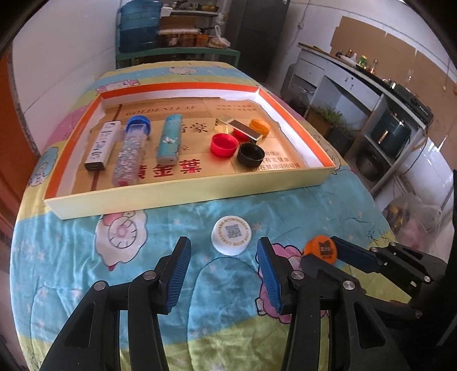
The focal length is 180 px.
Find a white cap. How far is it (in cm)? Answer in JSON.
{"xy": [230, 235], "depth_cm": 12.8}
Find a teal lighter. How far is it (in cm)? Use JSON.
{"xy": [170, 139], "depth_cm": 17.7}
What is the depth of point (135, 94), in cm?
23.8
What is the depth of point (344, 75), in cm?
79.9
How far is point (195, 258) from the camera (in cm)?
12.4
